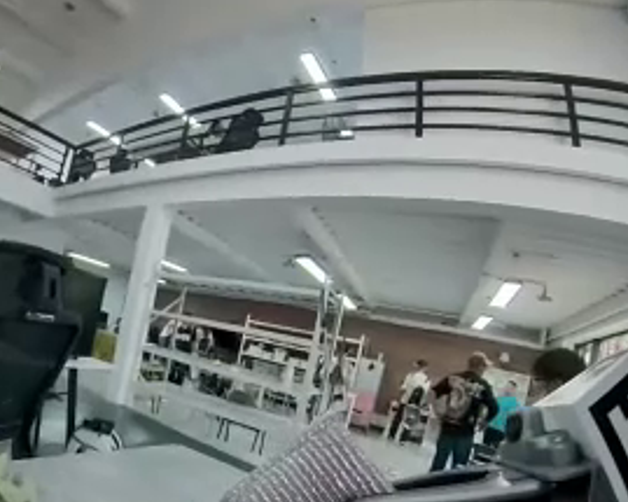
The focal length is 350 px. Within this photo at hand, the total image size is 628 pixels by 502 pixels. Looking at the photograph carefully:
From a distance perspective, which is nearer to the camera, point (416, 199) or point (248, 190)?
point (416, 199)

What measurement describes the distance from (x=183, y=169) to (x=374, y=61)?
7.284ft

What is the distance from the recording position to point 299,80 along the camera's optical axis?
4.254 m

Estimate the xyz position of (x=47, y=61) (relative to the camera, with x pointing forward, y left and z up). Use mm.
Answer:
(4088, 3539, 3056)

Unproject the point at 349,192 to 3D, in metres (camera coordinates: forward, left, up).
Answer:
(3.027, -0.287, 0.471)

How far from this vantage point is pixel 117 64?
14.134ft

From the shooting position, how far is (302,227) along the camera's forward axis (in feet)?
13.983

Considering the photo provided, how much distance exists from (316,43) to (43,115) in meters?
4.097

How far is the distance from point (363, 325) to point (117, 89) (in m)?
5.526

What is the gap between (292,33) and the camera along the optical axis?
161.39 inches

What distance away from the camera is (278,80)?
4.272 m

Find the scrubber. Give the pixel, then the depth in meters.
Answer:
[309, 479], 0.177 meters

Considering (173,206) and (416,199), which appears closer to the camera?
(416,199)

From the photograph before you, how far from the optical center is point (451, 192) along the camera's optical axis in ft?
9.120

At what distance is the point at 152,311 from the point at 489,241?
352.9 cm

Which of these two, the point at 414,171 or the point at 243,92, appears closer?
the point at 414,171

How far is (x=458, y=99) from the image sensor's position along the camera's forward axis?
3.247 m

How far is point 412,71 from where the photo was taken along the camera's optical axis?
348.3 centimetres
